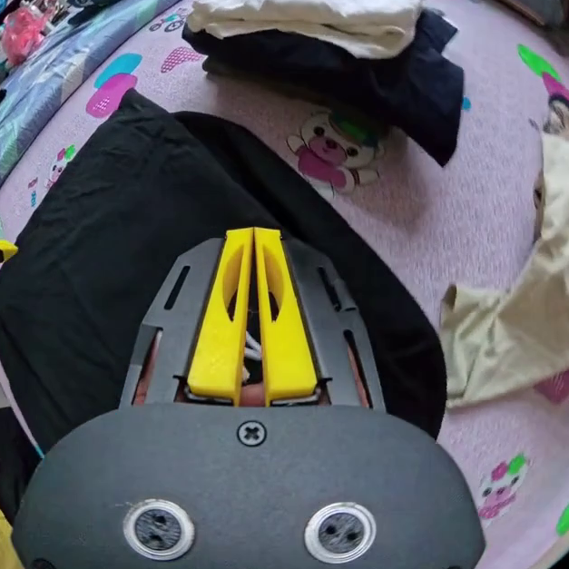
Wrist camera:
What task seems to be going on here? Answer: Someone or something appears to be folding and stacking laundry.
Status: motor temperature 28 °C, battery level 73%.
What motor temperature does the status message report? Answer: 28 °C
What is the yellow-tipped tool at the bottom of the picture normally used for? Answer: It is used for gripping and picking up objects.
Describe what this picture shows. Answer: A gripper with yellow fingers is held over a black cloth item on a pink surface printed with cartoon bears, with a stack of folded fabric and a beige garment nearby.
Work out how far the black t-shirt at (109, 226) is from the camera's viewpoint. Reply in plain English. Answer: That's 32.0 centimetres.
